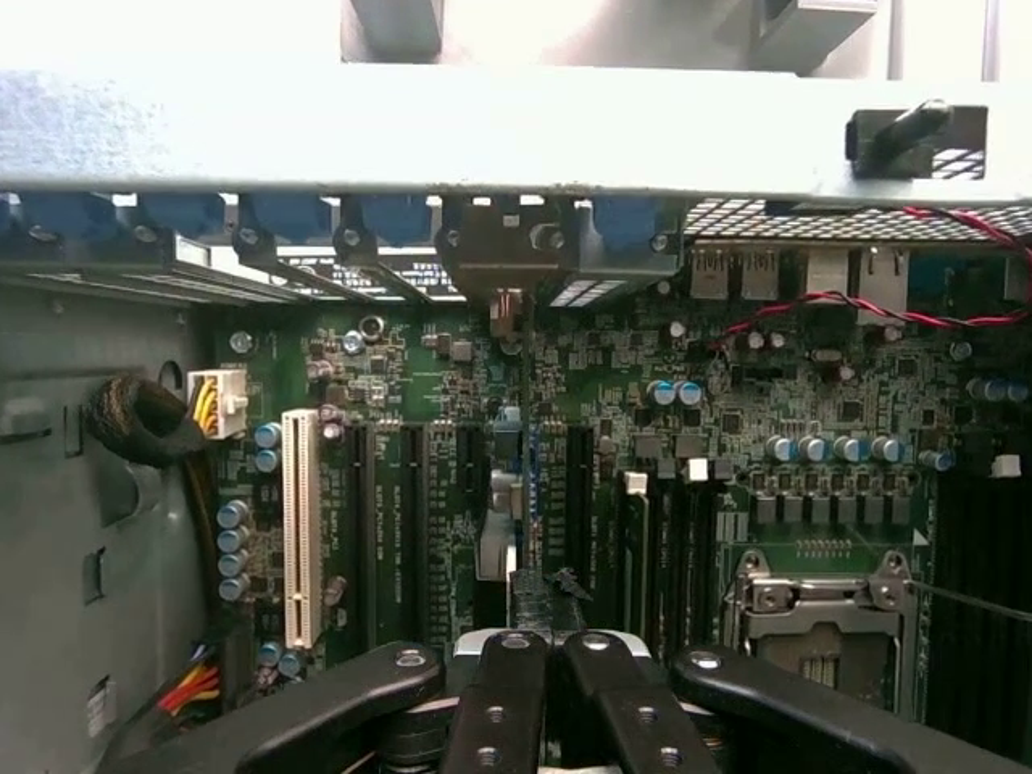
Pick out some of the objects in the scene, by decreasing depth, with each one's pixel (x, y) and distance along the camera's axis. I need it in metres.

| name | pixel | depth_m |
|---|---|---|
| black memory slot | [676, 607] | 0.240 |
| blue capacitor | [291, 663] | 0.235 |
| blue capacitor | [268, 655] | 0.235 |
| black memory slot | [702, 499] | 0.234 |
| blue capacitor | [231, 589] | 0.232 |
| black memory slot | [579, 441] | 0.232 |
| blue capacitor | [231, 565] | 0.231 |
| blue capacitor | [233, 513] | 0.231 |
| blue capacitor | [229, 540] | 0.231 |
| blue capacitor | [689, 392] | 0.230 |
| blue capacitor | [661, 392] | 0.229 |
| blue capacitor | [266, 436] | 0.229 |
| blue capacitor | [266, 461] | 0.229 |
| black memory slot | [413, 437] | 0.228 |
| black memory slot | [358, 441] | 0.228 |
| white PCI slot | [300, 428] | 0.223 |
| white power connector | [226, 416] | 0.218 |
| black cable bundle | [137, 420] | 0.177 |

